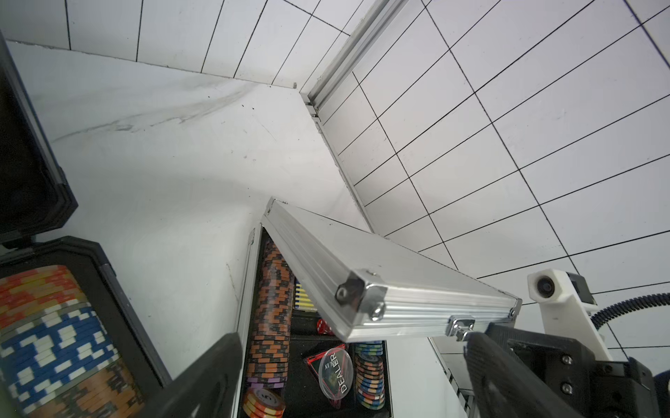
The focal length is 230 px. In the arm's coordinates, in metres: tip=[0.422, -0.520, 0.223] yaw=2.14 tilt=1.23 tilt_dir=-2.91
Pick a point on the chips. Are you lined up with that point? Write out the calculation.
Chips: at (269, 307)
Where the gripper would land if lowered vertically: (197, 370)
Offset right in the image ≈ 0.035 m
Offset up in the image ≈ 0.048 m
Image right, in the arm's axes = (cos(yaw), sin(yaw)) = (cos(2.14), sin(2.14)) = (-0.539, 0.842)
Image up, in the arm's axes = (-sin(yaw), cos(yaw)) = (-0.842, -0.539)
Move = offset right × image right + offset up × image up = 0.035 × (-0.539, 0.842) + 0.048 × (-0.842, -0.539) = (-0.059, 0.004) m
Goal = tip + move = (0.422, -0.520) + (-0.059, 0.004) = (0.363, -0.516) m
Length of the move = √((-0.059)² + 0.004²) = 0.059 m
Lined up (within 0.02 m)? 0.059 ≥ 0.02, so no
